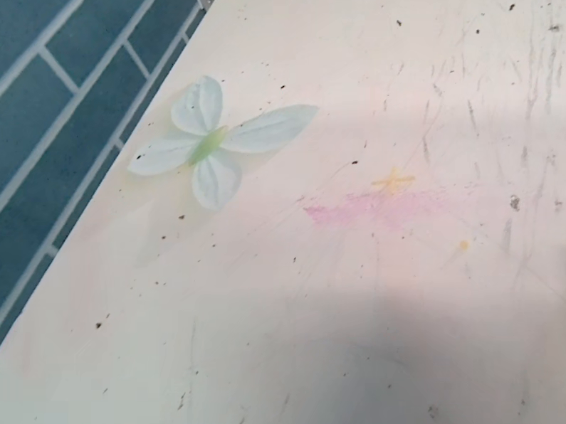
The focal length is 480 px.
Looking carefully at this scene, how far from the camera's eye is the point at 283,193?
271 millimetres

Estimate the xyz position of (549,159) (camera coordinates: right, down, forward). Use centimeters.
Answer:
(13.5, -2.4, 21.8)

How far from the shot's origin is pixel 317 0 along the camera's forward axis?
1.203ft

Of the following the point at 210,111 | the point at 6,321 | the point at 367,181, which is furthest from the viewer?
the point at 6,321

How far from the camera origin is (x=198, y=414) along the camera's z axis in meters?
0.221

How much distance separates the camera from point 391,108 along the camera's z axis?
0.276 m

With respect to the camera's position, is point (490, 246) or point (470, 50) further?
point (470, 50)

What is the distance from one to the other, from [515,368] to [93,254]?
22.2 cm

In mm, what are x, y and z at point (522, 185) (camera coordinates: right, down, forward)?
(118, -11, 216)

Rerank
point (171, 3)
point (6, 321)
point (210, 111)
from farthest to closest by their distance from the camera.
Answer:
point (171, 3)
point (6, 321)
point (210, 111)

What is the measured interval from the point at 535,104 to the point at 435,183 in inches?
2.94

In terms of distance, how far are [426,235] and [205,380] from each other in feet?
0.371

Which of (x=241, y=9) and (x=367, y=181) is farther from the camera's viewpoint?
(x=241, y=9)

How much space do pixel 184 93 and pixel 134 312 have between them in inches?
5.72

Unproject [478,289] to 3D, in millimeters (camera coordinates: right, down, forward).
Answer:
(86, 33, 198)

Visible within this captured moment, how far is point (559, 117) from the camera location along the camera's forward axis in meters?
0.228

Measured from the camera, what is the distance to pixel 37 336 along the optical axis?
276mm

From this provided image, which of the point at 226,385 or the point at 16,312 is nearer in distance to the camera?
the point at 226,385

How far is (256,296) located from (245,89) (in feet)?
0.474

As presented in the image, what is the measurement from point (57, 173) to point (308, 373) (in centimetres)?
27.4

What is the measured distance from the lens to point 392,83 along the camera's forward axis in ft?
0.942

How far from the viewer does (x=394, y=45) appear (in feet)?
1.008

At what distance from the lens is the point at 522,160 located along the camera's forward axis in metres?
0.223
